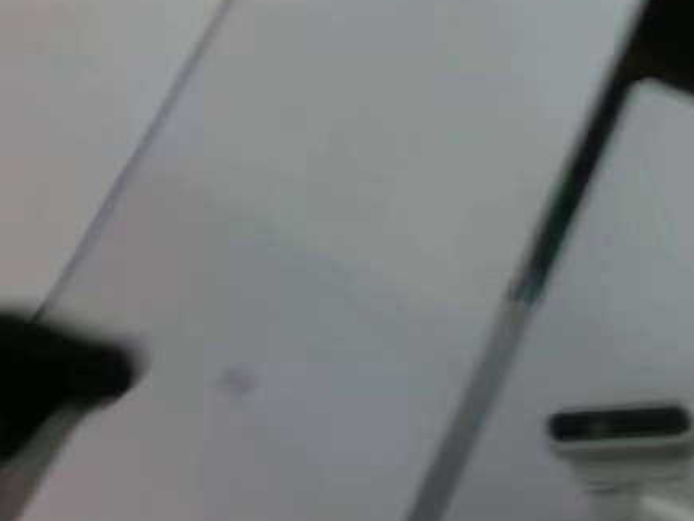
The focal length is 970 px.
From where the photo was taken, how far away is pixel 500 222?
3.107 ft

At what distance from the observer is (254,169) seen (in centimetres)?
97.2

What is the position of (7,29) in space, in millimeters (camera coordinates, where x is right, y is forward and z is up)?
(-255, 754, 175)

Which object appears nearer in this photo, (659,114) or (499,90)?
(499,90)

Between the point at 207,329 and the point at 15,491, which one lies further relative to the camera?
the point at 207,329

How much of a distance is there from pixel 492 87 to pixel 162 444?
0.471 meters

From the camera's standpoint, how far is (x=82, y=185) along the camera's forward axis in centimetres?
89.5

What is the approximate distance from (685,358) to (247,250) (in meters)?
0.765

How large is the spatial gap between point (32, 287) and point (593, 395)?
2.778ft

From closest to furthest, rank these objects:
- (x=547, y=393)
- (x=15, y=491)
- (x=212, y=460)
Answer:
(x=15, y=491) < (x=212, y=460) < (x=547, y=393)

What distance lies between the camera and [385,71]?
97.3 cm

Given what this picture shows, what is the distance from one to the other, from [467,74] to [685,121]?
695mm

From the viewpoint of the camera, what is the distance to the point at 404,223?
0.955m

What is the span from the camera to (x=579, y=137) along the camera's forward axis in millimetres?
952

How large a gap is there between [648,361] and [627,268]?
14.3cm

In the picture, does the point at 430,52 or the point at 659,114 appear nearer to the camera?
the point at 430,52

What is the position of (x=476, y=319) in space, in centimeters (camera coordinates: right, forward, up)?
(12.5, 93.8, -5.7)

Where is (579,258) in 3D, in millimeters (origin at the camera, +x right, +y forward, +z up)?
(353, 1469, 2)

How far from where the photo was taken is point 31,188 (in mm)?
846

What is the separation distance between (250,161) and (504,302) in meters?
0.286

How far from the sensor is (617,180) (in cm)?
149.8

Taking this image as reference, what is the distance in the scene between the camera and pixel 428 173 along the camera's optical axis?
959mm

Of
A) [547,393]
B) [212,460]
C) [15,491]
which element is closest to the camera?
[15,491]
